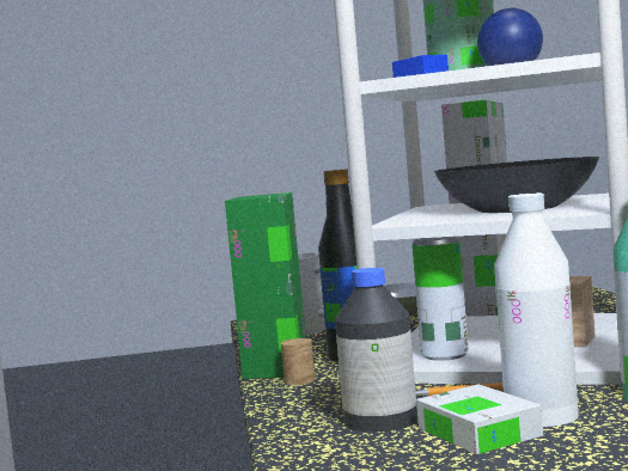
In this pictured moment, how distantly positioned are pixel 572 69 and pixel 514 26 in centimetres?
13.0

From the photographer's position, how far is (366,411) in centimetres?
77.3

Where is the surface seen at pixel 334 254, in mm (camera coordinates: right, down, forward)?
(24, 22, 1028)

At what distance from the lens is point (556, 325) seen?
0.742 m

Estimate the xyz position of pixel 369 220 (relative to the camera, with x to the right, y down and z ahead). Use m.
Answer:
(0.058, -0.016, 0.909)

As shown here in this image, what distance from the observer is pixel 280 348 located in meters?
0.989

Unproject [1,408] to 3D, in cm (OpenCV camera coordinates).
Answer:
(-84.2, 46.6, 230.2)

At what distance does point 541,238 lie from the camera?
2.445 feet

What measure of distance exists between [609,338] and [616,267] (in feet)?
0.721

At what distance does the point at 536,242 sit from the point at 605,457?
0.606 feet

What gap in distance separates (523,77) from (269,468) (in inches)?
18.22

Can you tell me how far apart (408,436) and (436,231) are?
9.14 inches

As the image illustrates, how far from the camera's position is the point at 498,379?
89.1cm

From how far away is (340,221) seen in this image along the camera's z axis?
3.390 ft

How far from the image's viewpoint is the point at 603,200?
1005 millimetres

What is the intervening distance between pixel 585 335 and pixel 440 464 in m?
0.345

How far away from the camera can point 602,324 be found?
105.9 centimetres

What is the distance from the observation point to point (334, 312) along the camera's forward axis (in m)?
1.038
